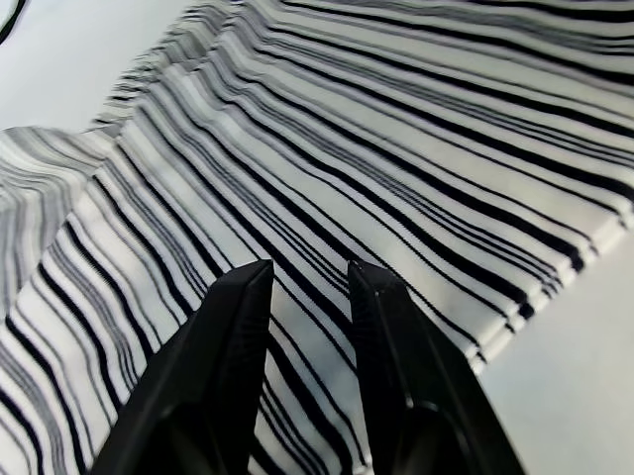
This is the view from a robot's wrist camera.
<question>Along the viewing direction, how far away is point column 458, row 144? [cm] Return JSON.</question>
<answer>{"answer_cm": 11.7}</answer>
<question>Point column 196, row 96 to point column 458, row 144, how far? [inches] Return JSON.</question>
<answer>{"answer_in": 6.4}</answer>
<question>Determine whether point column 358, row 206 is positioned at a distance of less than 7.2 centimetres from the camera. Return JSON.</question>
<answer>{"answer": false}</answer>
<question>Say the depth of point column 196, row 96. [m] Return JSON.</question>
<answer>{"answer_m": 0.192}</answer>
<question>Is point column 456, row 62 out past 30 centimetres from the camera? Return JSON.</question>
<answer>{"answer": false}</answer>
